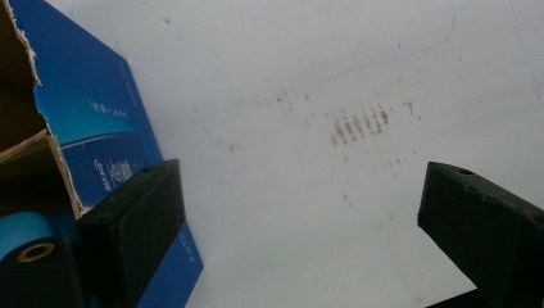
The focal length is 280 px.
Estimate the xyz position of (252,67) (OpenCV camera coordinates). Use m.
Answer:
(-0.023, -0.098, 0.312)

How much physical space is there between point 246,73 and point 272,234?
0.185 meters

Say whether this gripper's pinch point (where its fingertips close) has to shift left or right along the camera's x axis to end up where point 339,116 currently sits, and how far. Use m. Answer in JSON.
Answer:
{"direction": "right", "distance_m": 0.068}

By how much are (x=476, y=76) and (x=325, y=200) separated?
23.6cm

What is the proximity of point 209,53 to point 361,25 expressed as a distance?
17.6 cm

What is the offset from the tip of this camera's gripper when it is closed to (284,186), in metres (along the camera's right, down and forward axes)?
(0.004, 0.030, 0.206)

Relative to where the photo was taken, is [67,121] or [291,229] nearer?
[67,121]

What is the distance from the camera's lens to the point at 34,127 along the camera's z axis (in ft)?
0.887

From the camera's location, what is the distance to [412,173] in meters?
0.330

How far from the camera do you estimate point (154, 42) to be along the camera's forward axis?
30.4 centimetres

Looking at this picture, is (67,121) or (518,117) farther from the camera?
(518,117)

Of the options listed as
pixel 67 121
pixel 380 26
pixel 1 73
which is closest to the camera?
pixel 67 121

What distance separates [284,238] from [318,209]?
2.04 inches

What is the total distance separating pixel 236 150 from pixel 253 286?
0.159 meters

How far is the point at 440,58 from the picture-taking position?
0.328 metres

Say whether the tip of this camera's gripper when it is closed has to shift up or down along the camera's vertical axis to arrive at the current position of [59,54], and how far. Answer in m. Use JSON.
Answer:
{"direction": "up", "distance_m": 0.071}

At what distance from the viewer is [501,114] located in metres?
0.336

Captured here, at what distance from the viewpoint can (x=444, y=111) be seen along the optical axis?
1.083 ft

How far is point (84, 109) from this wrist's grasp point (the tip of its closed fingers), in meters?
0.155

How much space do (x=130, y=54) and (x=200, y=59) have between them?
7.6cm

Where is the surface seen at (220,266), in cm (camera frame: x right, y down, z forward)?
(-6.0, 12.8, 31.8)

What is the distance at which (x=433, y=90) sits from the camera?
0.328 metres

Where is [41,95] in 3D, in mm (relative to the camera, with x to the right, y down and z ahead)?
(-122, -31, 146)

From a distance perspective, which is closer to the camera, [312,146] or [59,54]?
[59,54]

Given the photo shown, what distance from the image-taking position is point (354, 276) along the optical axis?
1.084 ft

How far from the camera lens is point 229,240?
31.8 centimetres

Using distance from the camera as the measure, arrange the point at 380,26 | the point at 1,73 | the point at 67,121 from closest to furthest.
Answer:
the point at 67,121 → the point at 1,73 → the point at 380,26
